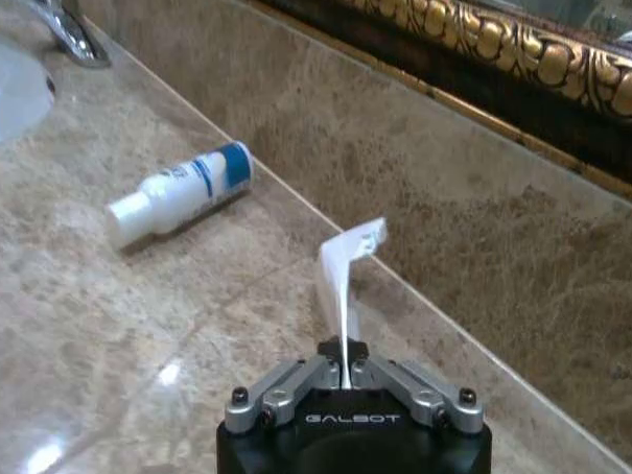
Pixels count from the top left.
Query: Along the viewing direction, how far away is the point at (624,435) in inches?
Result: around 8.8 inches
Query: Along the viewing direction, how far away is the wrapper at pixel (338,258) in inches?
Result: around 9.7 inches
Query: Along the viewing direction, how far away is the point at (612,232) in inches?
Result: around 8.1 inches
Query: Along the viewing direction, how far away is the point at (604,388) in inches?
Result: around 8.9 inches
Query: Along the viewing direction, how far away is the point at (525,50) in inches?
Result: around 8.3 inches
